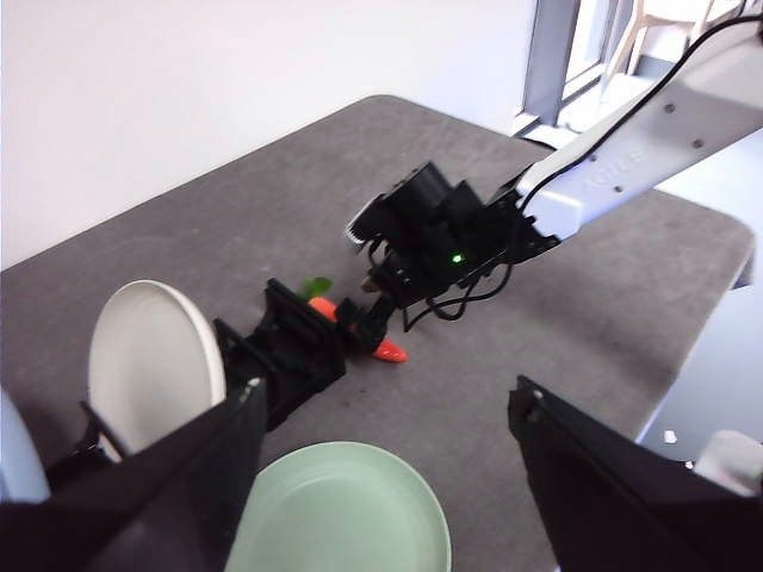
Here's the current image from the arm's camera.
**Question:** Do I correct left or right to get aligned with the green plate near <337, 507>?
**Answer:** Left

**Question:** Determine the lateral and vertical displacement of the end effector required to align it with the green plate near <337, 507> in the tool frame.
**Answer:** Left by 0.049 m, then down by 0.297 m

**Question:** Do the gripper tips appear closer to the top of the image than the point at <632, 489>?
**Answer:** Yes

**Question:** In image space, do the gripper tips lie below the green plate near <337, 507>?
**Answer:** No

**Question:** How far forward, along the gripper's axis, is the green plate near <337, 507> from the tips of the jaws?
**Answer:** ~0.286 m

